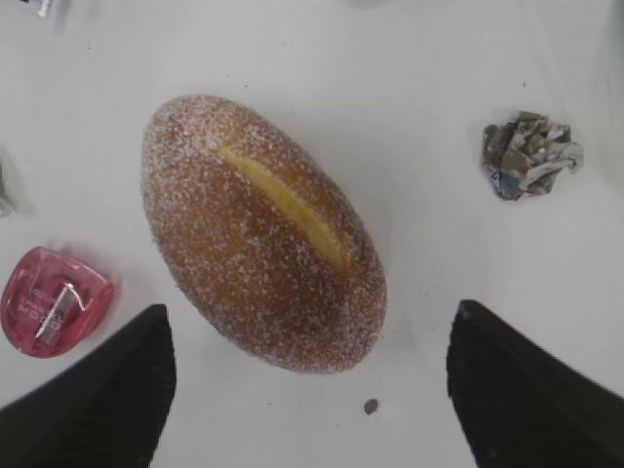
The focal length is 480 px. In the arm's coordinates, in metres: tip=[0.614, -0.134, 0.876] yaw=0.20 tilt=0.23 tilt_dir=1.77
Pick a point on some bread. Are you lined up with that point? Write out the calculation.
Bread: pixel (261, 232)
Spot straight below the gripper: (307, 284)
Error right in the picture ≈ -0.013 m
Error up in the picture ≈ 0.016 m
Picture right, in the arm's axes = (cos(yaw), sin(yaw)) = (cos(0.20), sin(0.20)) = (0.980, 0.199)
Picture up, in the arm's axes = (-sin(yaw), cos(yaw)) = (-0.199, 0.980)
Move = error right × picture right + error up × picture up = -0.013 × (0.980, 0.199) + 0.016 × (-0.199, 0.980) = (-0.016, 0.013) m
Target = tip + move = (0.614, -0.134) + (-0.016, 0.013) = (0.598, -0.121) m
Distance to move = √((-0.016)² + 0.013²) = 0.021 m
Lined up (within 0.02 m)? 0.021 ≥ 0.02, so no
